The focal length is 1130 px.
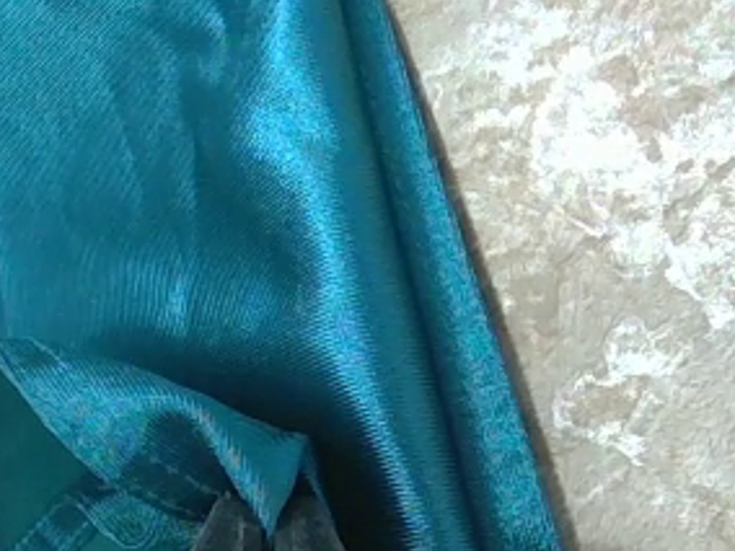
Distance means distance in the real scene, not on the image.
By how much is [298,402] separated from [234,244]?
1.11 inches

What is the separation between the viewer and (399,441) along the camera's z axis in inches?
5.34

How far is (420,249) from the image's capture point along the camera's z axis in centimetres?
14.5

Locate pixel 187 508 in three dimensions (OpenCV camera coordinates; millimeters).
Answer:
(-25, 32, 152)

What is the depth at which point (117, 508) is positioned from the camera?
0.174 m

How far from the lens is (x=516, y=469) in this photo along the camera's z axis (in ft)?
0.433

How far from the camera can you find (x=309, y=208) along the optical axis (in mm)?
152

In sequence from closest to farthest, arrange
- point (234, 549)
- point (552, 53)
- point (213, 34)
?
1. point (234, 549)
2. point (552, 53)
3. point (213, 34)

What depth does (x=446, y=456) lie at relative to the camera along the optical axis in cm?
13.5

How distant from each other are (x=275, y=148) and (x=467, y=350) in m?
0.041

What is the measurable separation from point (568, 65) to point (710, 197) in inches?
0.99

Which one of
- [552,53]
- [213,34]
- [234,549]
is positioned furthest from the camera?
[213,34]

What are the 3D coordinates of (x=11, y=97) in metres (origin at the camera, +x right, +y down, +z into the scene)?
(-0.067, -0.033, 0.211)

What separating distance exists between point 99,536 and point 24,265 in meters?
0.055

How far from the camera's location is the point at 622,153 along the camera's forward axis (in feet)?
0.430

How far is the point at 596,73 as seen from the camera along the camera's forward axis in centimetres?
13.5

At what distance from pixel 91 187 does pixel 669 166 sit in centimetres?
10.3

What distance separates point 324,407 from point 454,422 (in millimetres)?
18

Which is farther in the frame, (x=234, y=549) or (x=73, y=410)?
(x=73, y=410)

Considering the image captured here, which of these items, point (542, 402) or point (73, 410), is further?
point (73, 410)

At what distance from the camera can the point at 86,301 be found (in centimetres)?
18.9

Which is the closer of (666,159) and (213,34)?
(666,159)

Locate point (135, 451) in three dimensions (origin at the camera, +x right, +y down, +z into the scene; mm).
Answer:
(-32, 24, 152)
